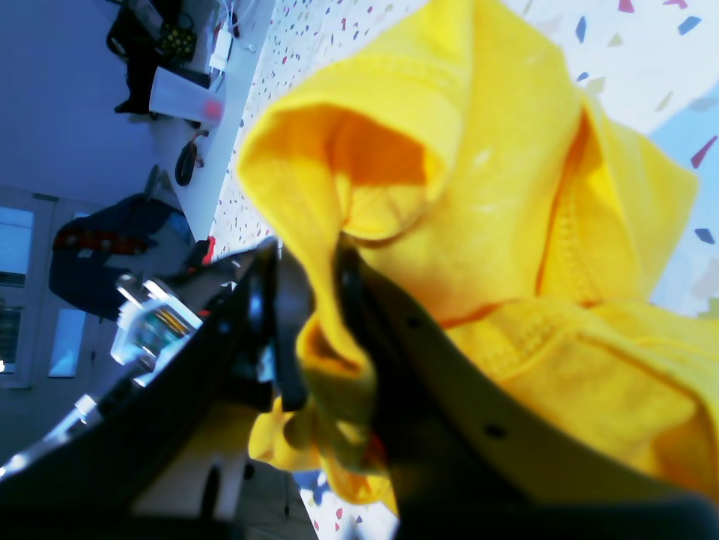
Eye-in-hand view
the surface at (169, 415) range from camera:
6 centimetres.
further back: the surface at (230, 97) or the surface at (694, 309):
The surface at (230, 97).
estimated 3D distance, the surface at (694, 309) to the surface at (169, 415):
21 centimetres.
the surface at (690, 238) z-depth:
19 centimetres.
